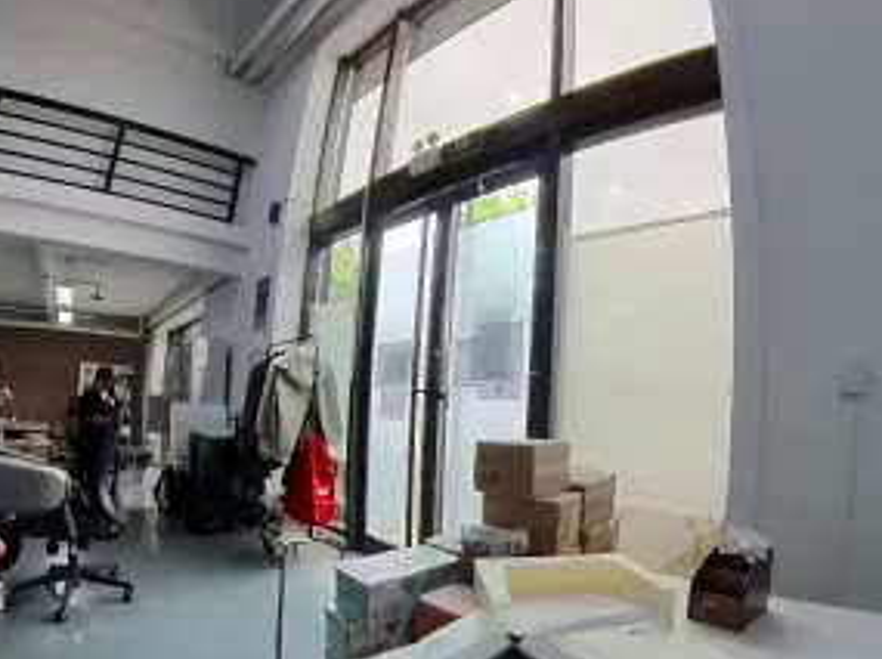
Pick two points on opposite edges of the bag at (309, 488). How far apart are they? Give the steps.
True size ≈ 57.0 cm
Edges: (309, 434), (309, 524)
Apparent size = 524 − 434 = 90 px
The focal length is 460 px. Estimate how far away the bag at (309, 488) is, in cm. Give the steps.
Depth = focal length × true size / apparent size = 460 × 57.0 / 90 = 291.3 cm
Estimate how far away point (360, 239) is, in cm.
325.0
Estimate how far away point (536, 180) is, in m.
2.37
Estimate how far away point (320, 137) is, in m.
3.82
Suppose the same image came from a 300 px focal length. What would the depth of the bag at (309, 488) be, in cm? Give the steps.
Depth = focal length × true size / apparent size = 300 × 57.0 / 90 = 190.0 cm
